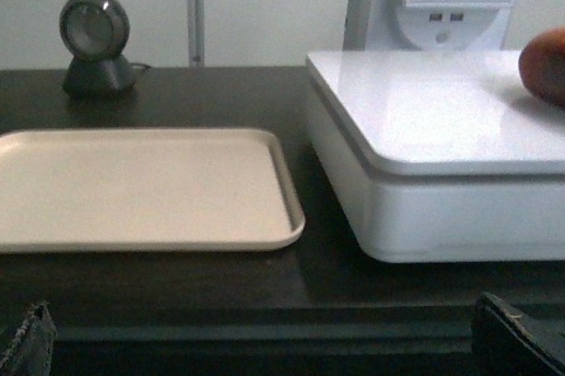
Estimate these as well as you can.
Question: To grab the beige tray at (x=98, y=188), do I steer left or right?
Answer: left

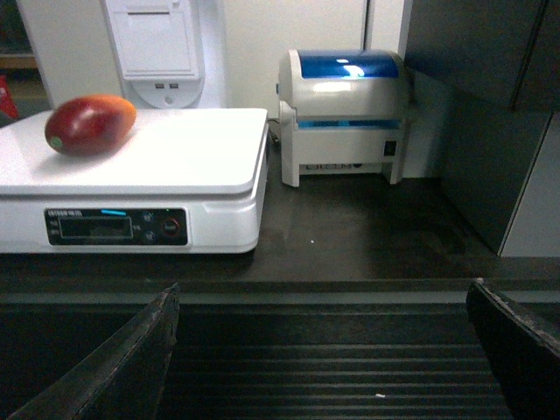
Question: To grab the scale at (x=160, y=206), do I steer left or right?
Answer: left

